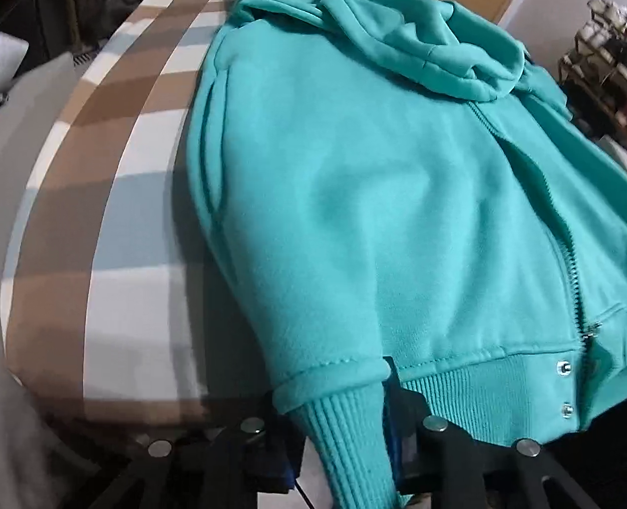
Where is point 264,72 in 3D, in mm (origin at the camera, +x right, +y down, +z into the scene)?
(-37, -128, 187)

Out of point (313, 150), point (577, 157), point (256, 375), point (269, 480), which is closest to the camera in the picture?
point (269, 480)

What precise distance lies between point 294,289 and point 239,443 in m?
0.050

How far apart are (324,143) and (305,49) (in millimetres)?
123

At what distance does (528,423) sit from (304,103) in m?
0.229

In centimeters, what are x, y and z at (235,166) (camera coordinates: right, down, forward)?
(-3.5, -4.0, 13.2)

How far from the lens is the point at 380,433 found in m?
0.073

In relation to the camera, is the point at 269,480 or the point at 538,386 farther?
the point at 538,386

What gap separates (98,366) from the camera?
103mm

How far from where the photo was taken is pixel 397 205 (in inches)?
6.13

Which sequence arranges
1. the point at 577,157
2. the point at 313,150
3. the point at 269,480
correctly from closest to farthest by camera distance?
the point at 269,480, the point at 313,150, the point at 577,157

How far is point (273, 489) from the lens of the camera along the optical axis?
59 mm

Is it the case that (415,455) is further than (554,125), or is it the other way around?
(554,125)

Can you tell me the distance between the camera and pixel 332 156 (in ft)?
0.540

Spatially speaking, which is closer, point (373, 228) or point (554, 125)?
point (373, 228)

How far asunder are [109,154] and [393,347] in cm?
19.7

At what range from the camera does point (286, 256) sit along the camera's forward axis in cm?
10.5

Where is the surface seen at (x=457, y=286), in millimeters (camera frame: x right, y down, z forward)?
(71, 15, 140)

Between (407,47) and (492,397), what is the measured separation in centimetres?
27.4

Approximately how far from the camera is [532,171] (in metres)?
0.191

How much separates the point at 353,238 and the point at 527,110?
1.115 feet

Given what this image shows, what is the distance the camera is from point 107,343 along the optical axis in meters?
0.108

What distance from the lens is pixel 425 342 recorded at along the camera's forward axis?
0.124m
